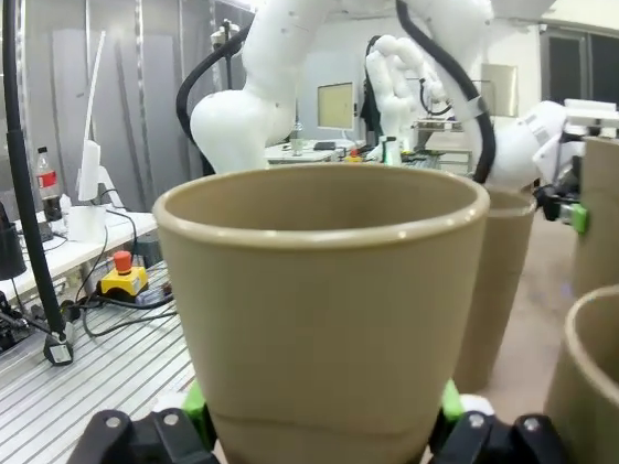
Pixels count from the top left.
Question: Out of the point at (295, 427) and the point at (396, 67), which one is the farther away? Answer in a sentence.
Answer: The point at (396, 67) is the farther one.

